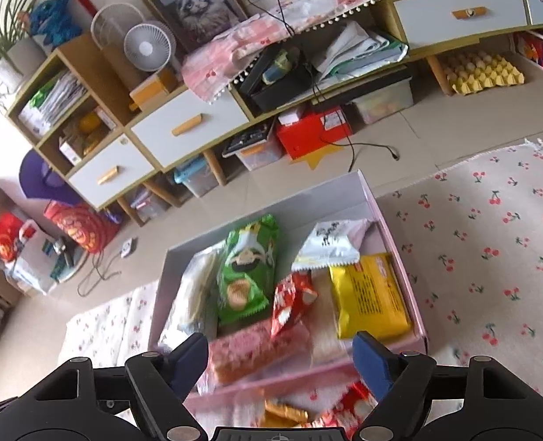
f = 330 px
Operator: What distance separates the cherry-print cloth near 522,264 from the camera? (Unit: m)
Robot: 0.215
Operator: Tell me the distance between the camera and point 40,245. (Unit: m)
Robot: 1.475
Operator: Is point 310,279 or point 449,84 the nearer one?
Robot: point 310,279
